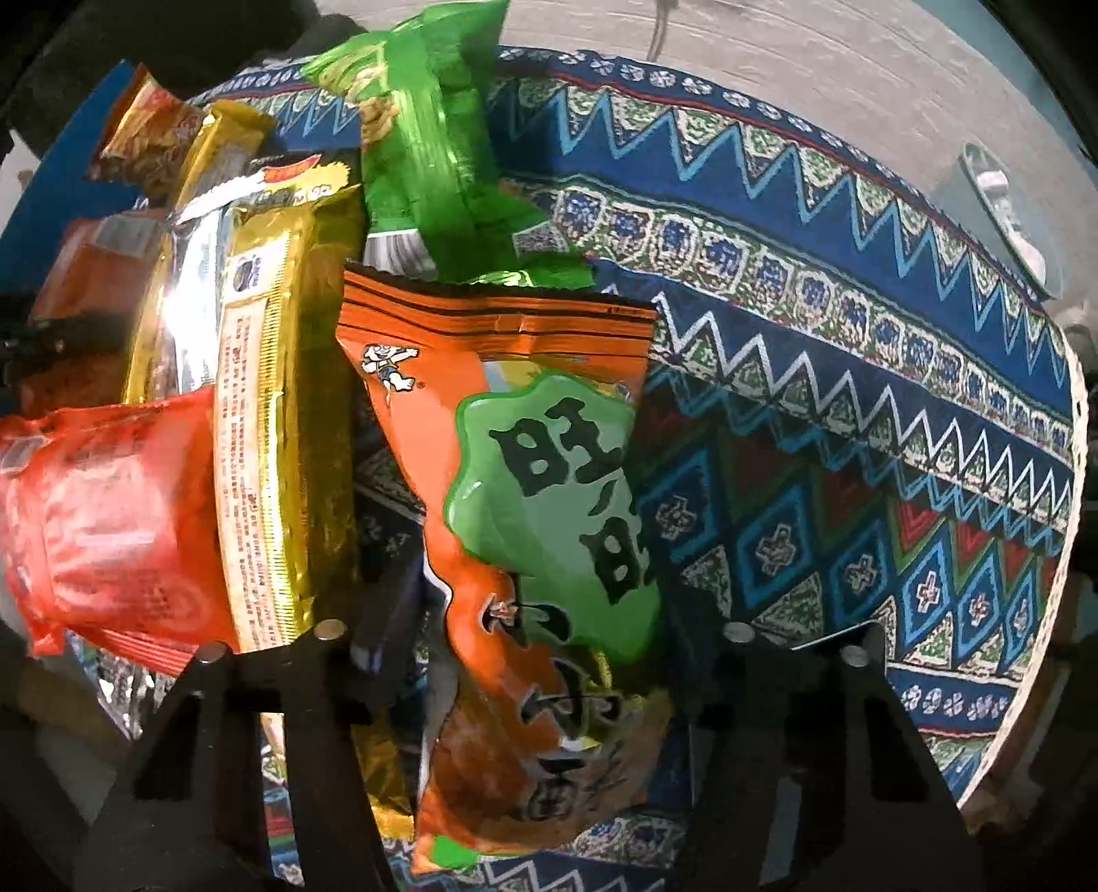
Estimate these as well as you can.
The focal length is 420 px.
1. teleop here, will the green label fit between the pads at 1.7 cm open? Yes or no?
No.
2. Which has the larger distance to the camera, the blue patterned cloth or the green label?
The blue patterned cloth.
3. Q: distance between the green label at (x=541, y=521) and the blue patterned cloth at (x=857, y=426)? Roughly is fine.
Around 12 cm.
